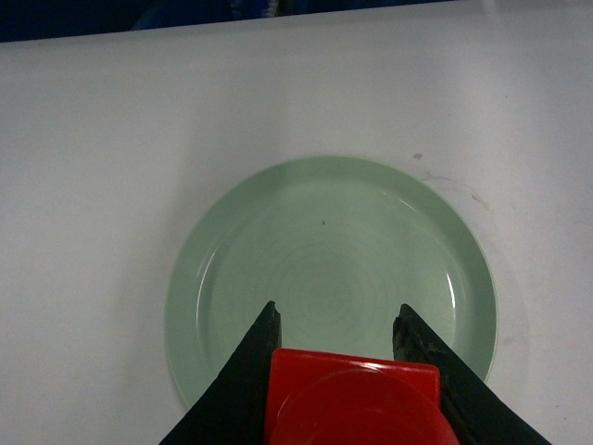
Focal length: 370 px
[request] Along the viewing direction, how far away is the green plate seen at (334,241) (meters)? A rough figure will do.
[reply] The green plate seen at (334,241) sits about 0.24 m away.
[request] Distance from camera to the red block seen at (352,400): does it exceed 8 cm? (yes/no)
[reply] No
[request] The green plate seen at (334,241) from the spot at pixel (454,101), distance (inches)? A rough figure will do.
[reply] The distance is about 6 in.
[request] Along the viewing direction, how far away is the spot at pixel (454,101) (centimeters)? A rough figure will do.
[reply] I'd estimate 29 cm.
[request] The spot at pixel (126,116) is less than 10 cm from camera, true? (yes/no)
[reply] No
